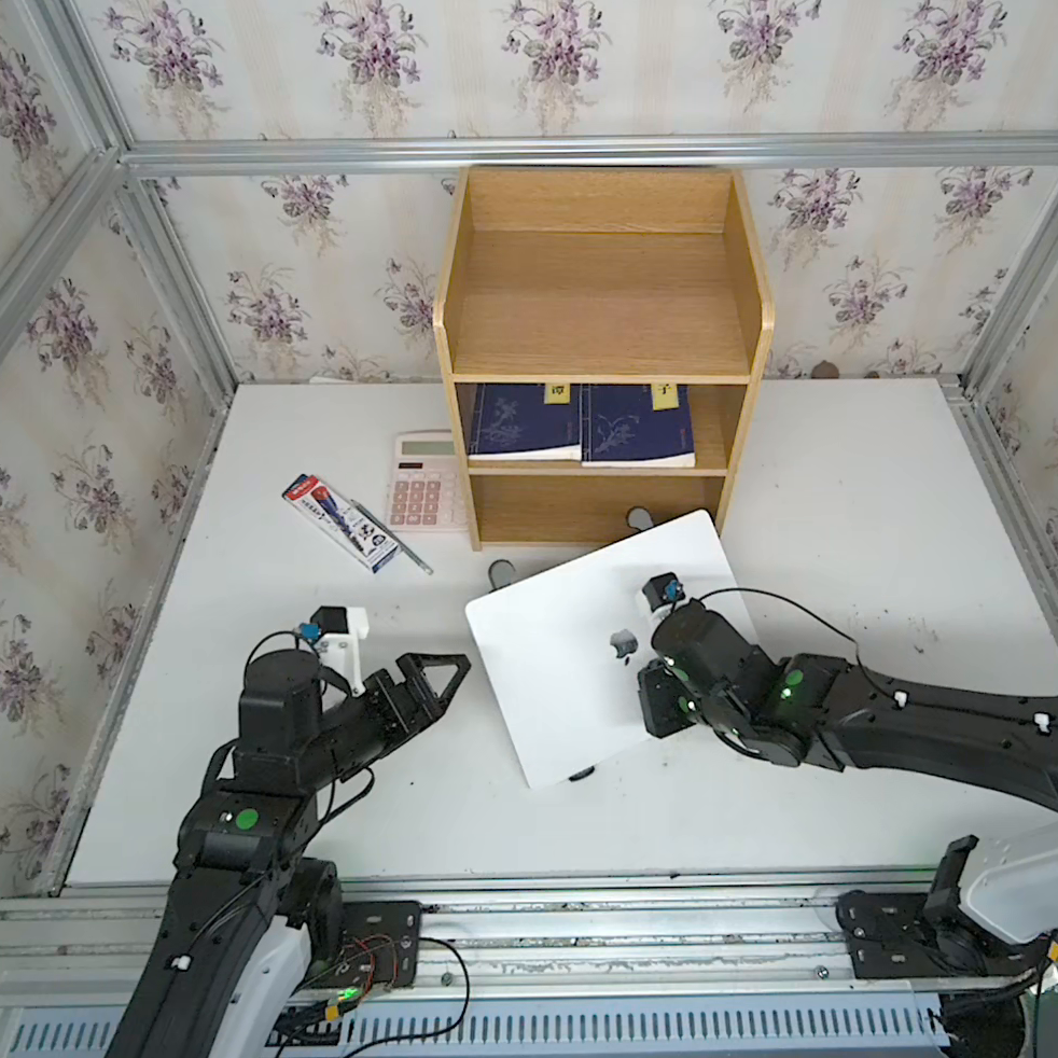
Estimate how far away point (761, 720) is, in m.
0.625
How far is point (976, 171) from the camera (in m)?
1.024
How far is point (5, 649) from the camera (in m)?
0.794
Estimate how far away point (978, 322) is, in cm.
120.5
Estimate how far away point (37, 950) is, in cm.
75.3
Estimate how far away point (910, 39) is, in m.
0.902
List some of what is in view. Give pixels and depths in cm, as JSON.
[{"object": "black laptop stand", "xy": [501, 573], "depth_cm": 87.0}, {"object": "wooden shelf unit", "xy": [604, 332], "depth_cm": 83.5}, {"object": "aluminium frame profile", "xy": [120, 162], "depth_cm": 94.1}, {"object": "aluminium base rail", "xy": [513, 973], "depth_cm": 73.3}, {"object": "pink calculator", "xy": [426, 495], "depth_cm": 106.7}]
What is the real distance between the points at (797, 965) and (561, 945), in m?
0.223
